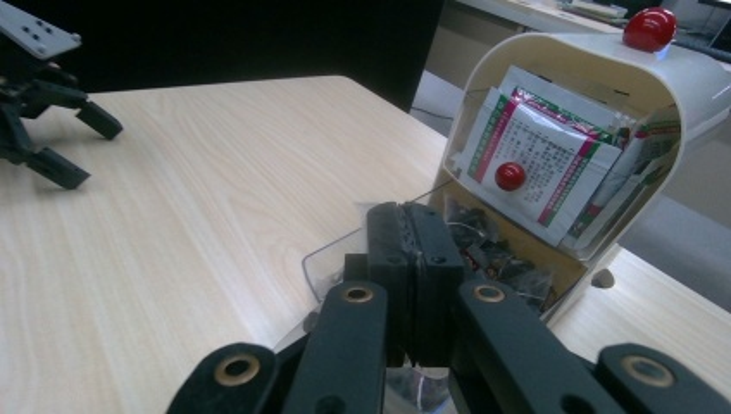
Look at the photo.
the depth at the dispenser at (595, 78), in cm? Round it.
about 22 cm

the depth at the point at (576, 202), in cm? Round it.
about 21 cm

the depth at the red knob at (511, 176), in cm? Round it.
about 22 cm

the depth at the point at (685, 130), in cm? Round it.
about 18 cm

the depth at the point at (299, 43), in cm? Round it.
about 108 cm

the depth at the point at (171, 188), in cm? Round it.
about 37 cm

